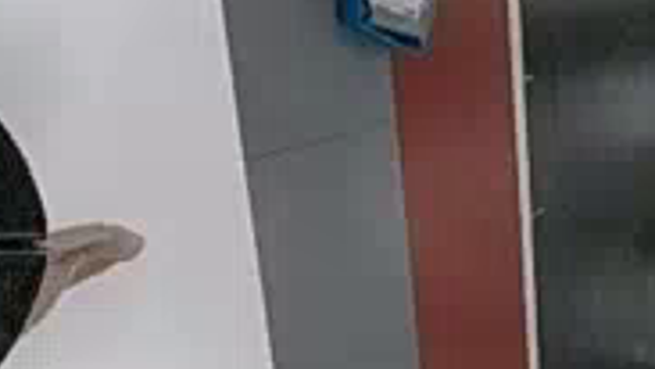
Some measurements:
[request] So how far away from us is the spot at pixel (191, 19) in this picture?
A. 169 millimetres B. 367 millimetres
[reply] B.
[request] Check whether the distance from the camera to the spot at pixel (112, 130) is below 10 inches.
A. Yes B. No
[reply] B.
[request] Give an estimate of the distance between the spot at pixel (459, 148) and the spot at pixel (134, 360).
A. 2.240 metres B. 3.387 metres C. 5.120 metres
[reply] A.
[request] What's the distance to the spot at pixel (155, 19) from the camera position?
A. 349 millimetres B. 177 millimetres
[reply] A.
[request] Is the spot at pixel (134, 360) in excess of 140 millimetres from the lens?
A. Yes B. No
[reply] A.
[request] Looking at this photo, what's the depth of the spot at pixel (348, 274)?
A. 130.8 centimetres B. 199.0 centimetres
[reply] B.
